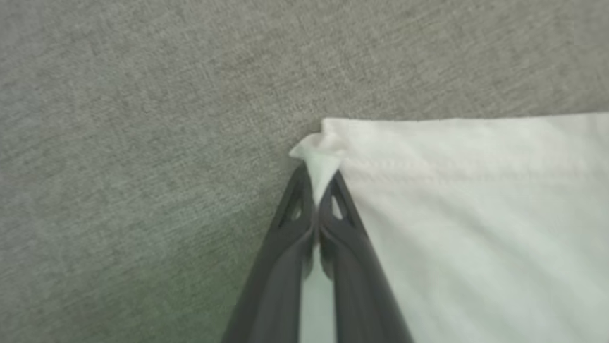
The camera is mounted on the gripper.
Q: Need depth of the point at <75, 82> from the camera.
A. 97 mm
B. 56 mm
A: A
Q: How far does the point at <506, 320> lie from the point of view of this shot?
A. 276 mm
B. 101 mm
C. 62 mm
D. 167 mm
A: B
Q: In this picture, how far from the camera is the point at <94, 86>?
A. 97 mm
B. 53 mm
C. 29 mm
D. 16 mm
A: A
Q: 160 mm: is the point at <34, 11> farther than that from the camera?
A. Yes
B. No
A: B
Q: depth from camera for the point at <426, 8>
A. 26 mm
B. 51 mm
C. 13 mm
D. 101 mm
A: D
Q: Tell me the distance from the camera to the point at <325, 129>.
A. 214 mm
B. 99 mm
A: B
